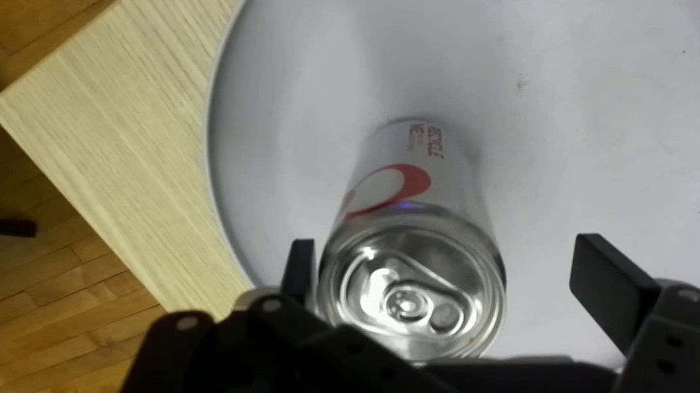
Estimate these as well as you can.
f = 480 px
Of point (234, 290) and point (298, 5), the lower depth value goes to point (298, 5).
Point (285, 89) appears at a camera distance of 22.1cm.
Comparing point (476, 341) and point (83, 305), the more distant object is point (83, 305).
Along the camera's viewing axis, point (105, 59) is 22.7cm out.
Relative to the camera, point (399, 74) sits at a depth of 21.4cm.
